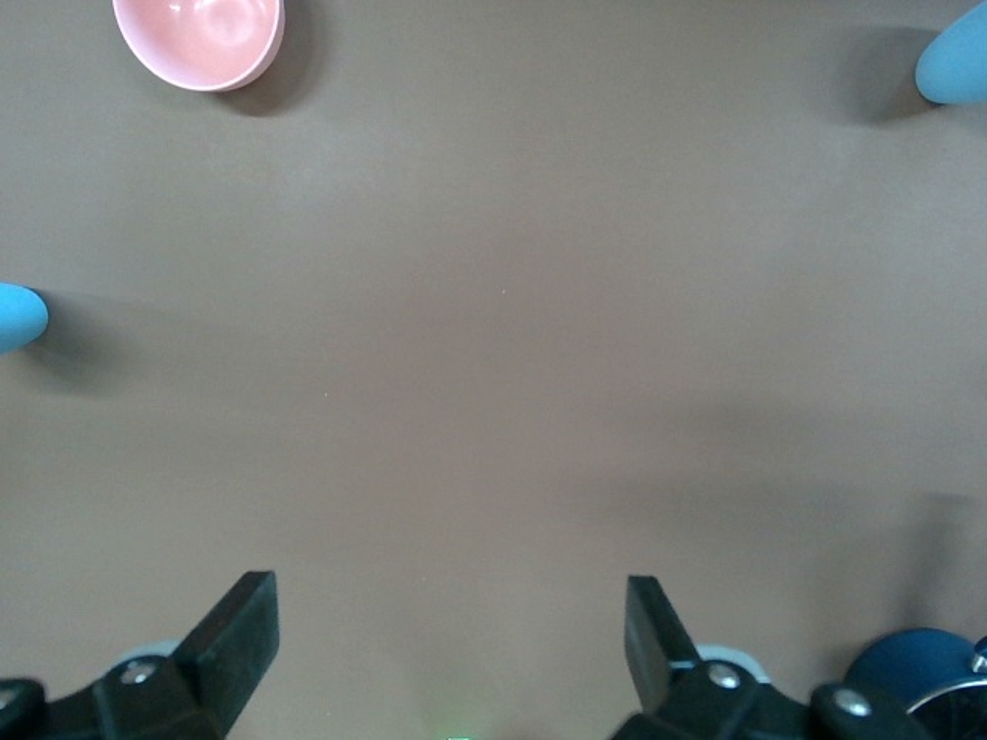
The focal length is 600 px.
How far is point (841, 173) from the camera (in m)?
0.528
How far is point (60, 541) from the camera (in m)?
0.641
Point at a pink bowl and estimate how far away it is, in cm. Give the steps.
Pixel: (201, 45)
Edge pixels: (128, 45), (279, 45)
Apparent size = 279 - 128 = 151 px
Physical size ≈ 12.2 cm
Distance from the camera = focal length · physical size / apparent size = 600 · 12.2 / 151 = 48.5 cm
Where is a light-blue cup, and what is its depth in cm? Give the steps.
Pixel: (22, 307)
Edge pixels: (23, 287), (23, 344)
Apparent size = 344 - 287 = 57 px
Physical size ≈ 5.6 cm
Distance from the camera = focal length · physical size / apparent size = 600 · 5.6 / 57 = 58.9 cm
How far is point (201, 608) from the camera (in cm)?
65.1
